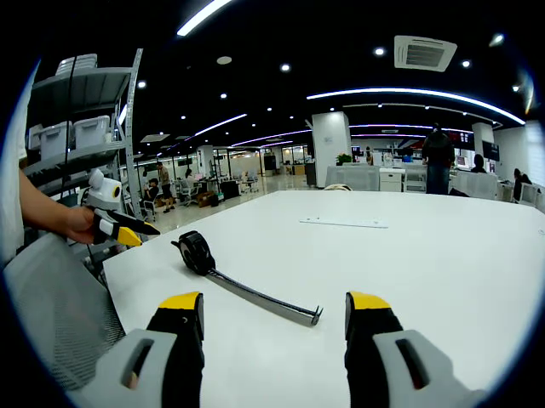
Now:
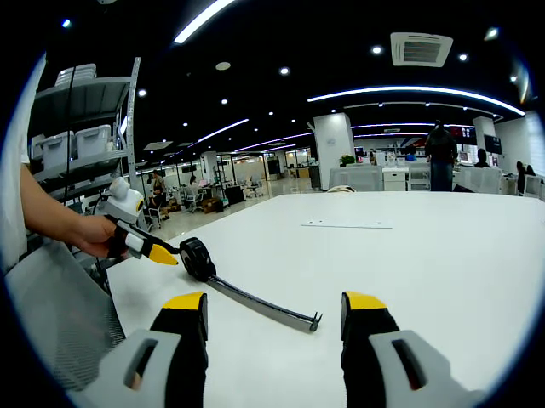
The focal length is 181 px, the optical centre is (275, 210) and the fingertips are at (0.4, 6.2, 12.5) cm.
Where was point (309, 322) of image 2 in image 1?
[310, 316]
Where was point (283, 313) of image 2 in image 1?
[284, 306]
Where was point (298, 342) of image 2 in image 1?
[299, 335]
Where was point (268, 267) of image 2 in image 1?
[267, 261]
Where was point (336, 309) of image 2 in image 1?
[340, 308]
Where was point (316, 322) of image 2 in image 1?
[317, 316]
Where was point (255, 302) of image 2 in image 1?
[255, 295]
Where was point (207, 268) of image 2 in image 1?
[206, 261]
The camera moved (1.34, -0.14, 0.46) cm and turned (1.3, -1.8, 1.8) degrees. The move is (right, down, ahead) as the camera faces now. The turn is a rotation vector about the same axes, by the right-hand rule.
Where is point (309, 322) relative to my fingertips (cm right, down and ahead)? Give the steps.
Same point in image 1: (310, 316)
Lens distortion: too large to triangulate
Depth by eye: about 19.8 cm
Right of the camera: about 4.4 cm
Down from the camera: about 14.5 cm
Offset = (right, down, depth) - fingertips = (4.4, 14.5, 19.8) - (0.4, 6.2, 12.5) = (4.0, 8.3, 7.3) cm
Between the fingers? no
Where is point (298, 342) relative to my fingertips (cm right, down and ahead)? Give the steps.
Same point in image 1: (299, 335)
Lens distortion: too large to triangulate
Depth by eye: about 17.7 cm
Right of the camera: about 2.8 cm
Down from the camera: about 16.2 cm
Offset = (right, down, depth) - fingertips = (2.8, 16.2, 17.7) - (0.4, 6.2, 12.5) = (2.4, 10.0, 5.2) cm
Between the fingers? no
